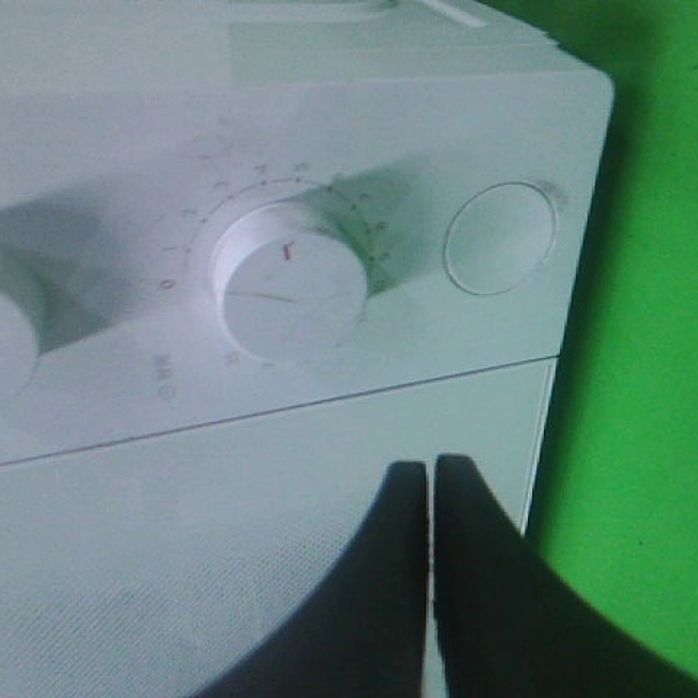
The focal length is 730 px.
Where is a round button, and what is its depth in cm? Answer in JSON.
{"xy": [500, 237], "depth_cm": 20.4}
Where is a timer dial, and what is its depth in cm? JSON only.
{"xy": [291, 281], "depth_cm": 17.2}
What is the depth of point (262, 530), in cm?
23.7
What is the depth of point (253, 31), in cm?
20.2
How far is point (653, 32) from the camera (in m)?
0.202
